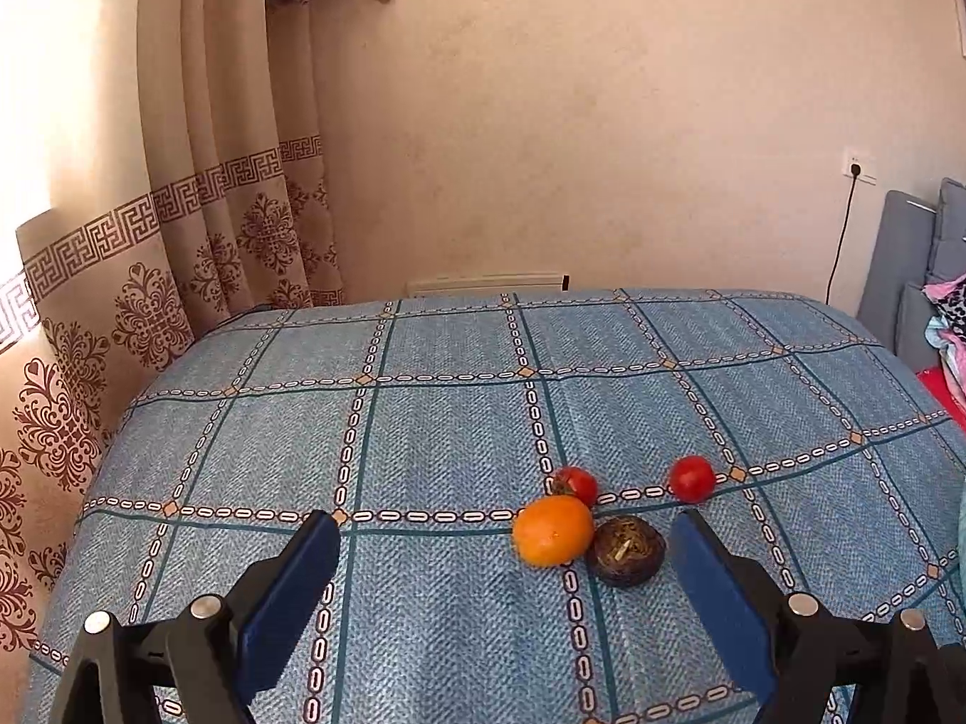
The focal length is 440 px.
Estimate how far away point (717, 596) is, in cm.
8.1
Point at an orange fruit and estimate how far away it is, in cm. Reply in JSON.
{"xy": [550, 528], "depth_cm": 20.7}
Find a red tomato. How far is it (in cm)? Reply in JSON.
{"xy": [693, 476], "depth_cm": 23.8}
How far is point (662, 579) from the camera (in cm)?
20.9
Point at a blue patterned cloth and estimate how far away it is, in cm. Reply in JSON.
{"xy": [463, 698], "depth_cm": 16.2}
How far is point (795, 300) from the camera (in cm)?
46.2
